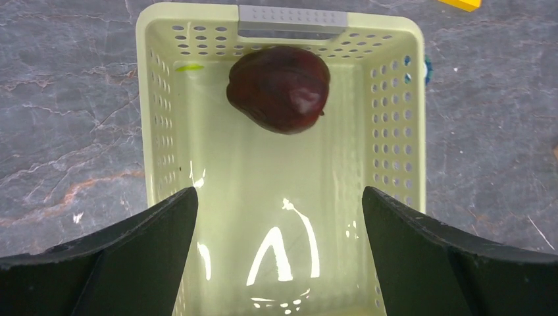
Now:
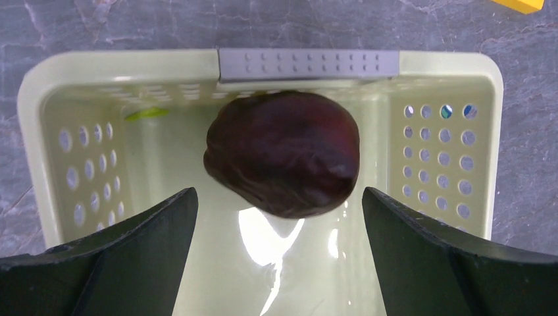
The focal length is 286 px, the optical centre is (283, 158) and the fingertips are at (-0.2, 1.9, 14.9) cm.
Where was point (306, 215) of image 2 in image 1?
[293, 125]
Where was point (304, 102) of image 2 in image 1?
[292, 49]
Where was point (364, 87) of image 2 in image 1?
[335, 46]
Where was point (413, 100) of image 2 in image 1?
[375, 64]
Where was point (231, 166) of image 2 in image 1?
[244, 90]
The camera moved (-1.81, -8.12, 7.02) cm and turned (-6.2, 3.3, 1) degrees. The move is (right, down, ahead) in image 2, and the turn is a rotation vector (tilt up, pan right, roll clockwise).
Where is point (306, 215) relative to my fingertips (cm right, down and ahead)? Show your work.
Match in image 1: (293, 125)
Lens distortion: small
With the camera's turn undone = (293, 125) rotated by (6.2, -3.3, -1) degrees = (276, 93)
Shift in y = 93 - 215 = -122 px
Pixels from centre = 93 - 158 = -65 px
Depth = (focal length · move down - pixels from centre · move ahead) / shift = (286 · (-8.12) - (-65) · 7.02) / (-122) = (-2322.32 - (-456.3)) / (-122) = -1866.02 / (-122) = 15.3 cm
Right of the camera = (x - centre x) · depth / focal length = (306 - 283) · 15.3 / 286 = 1.2 cm
Down from the camera = (y - centre y) · depth / focal length = (215 - 158) · 15.3 / 286 = 3.0 cm
From the fingertips = (right, down, depth) - fingertips = (1.2, 3.0, 15.3) - (-0.2, 1.9, 14.9) = (1.4, 1.1, 0.4) cm
If I closed now, would that point be between the fingertips? yes
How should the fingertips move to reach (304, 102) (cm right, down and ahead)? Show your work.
Match in image 1: (292, 49)
Lens distortion: small
With the camera's turn undone = (292, 49) rotated by (6.2, -3.3, -1) degrees = (273, 12)
Shift in y = 12 - 102 = -90 px
Pixels from centre = 12 - 158 = -146 px
Depth = (focal length · move down - pixels from centre · move ahead) / shift = (286 · (-8.12) - (-146) · 7.02) / (-90) = (-2322.32 - (-1024.92)) / (-90) = -1297.4 / (-90) = 14.4 cm
Right of the camera = (x - centre x) · depth / focal length = (304 - 283) · 14.4 / 286 = 1.1 cm
Down from the camera = (y - centre y) · depth / focal length = (102 - 158) · 14.4 / 286 = -2.8 cm
From the fingertips = (right, down, depth) - fingertips = (1.1, -2.8, 14.4) - (-0.2, 1.9, 14.9) = (1.3, -4.7, -0.5) cm
If I closed now, would that point be between the fingertips? no
